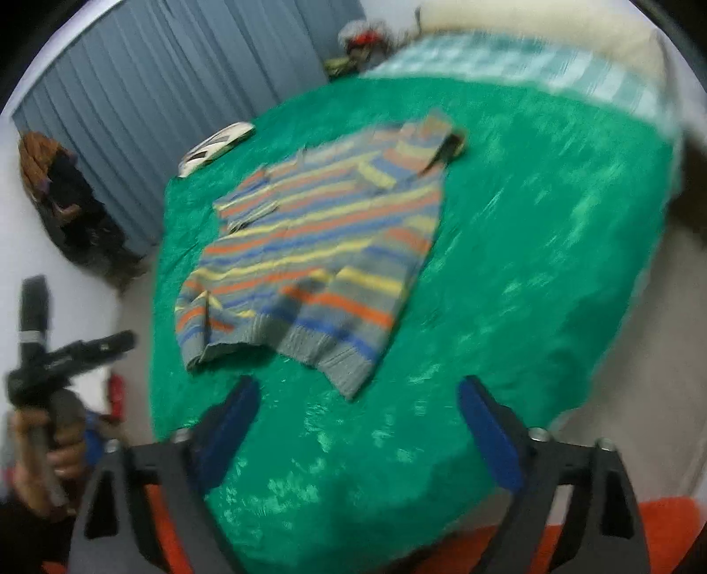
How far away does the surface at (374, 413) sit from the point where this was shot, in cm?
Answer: 16.2 centimetres
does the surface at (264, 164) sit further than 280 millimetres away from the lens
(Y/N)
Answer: Y
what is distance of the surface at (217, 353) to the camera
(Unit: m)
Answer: 0.241 metres
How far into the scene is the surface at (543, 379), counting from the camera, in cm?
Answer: 13.4 centimetres
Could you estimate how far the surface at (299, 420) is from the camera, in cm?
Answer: 17.6 centimetres
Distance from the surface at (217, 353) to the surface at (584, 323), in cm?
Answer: 31.4 centimetres
